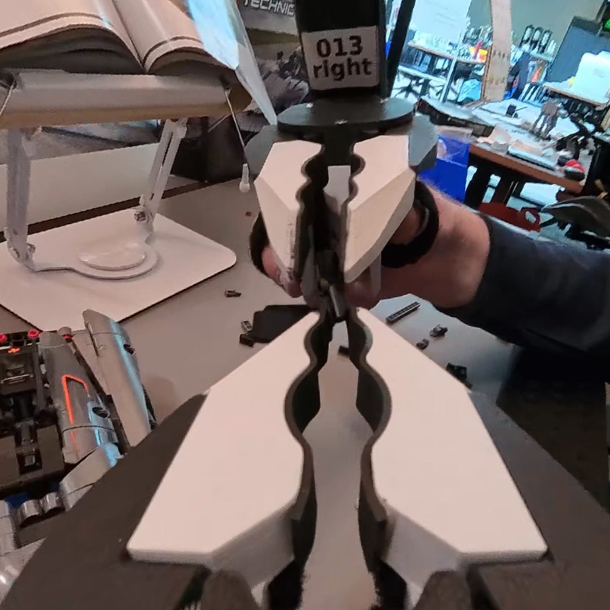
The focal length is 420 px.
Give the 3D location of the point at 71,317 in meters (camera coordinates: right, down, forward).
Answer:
(-0.197, 0.014, 0.380)

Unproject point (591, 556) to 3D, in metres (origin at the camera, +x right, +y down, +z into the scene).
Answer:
(0.043, 0.037, 0.055)

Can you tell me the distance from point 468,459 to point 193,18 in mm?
406

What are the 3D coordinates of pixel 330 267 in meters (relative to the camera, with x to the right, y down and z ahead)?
(0.009, -0.011, 0.144)

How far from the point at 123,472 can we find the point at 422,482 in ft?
0.176

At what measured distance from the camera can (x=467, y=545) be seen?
5.8 centimetres

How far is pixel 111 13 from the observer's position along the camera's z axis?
1.090 ft

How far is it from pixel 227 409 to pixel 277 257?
72 millimetres

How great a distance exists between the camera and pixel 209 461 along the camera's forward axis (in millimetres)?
77

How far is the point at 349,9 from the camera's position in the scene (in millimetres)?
223

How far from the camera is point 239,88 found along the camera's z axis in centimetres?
45.7

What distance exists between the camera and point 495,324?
1.228 feet

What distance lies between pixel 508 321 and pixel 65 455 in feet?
1.139

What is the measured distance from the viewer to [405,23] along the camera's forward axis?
5.269 feet

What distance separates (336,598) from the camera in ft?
0.724

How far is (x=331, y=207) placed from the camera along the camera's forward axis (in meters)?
0.187
